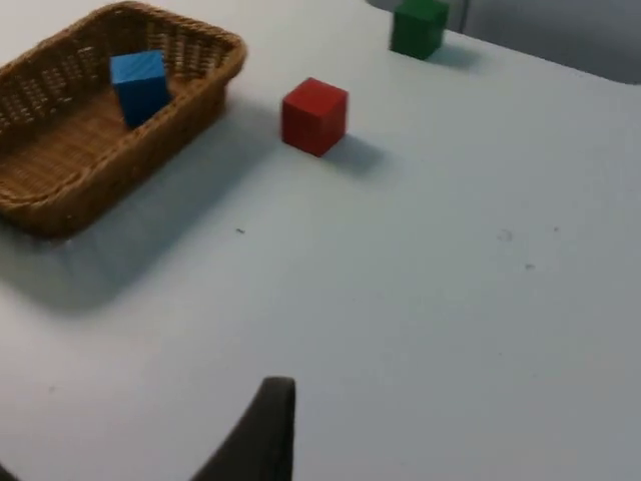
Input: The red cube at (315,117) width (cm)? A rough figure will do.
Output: 7 cm
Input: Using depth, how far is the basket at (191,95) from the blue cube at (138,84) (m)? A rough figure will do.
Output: 0.06 m
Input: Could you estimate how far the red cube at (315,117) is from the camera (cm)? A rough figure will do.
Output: 58 cm
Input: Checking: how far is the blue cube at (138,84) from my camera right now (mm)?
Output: 597 mm
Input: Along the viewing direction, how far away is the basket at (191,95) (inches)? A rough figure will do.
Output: 23 in
